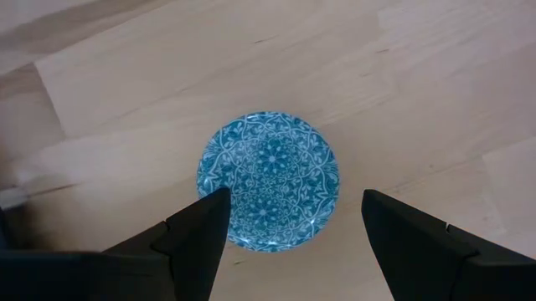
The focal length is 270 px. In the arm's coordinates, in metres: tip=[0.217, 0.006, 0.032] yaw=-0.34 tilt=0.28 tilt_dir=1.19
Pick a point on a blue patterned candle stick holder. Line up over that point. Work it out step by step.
Blue patterned candle stick holder: pixel (268, 181)
Going straight down, the gripper lands at: (293, 196)
Offset right in the picture ≈ -0.011 m
Offset up in the picture ≈ 0.007 m
Picture right, in the arm's axes = (cos(yaw), sin(yaw)) = (cos(-0.34), sin(-0.34)) = (0.943, -0.333)
Picture up, in the arm's axes = (-sin(yaw), cos(yaw)) = (0.333, 0.943)
Move = offset right * picture right + offset up * picture up = -0.011 * (0.943, -0.333) + 0.007 * (0.333, 0.943) = (-0.008, 0.010) m
Goal = tip + move = (0.217, 0.006) + (-0.008, 0.010) = (0.209, 0.016) m
Distance to move = sqrt((-0.008)^2 + 0.010^2) = 0.013 m
Lined up before moving (within 0.02 m)? 0.013 < 0.02, so yes
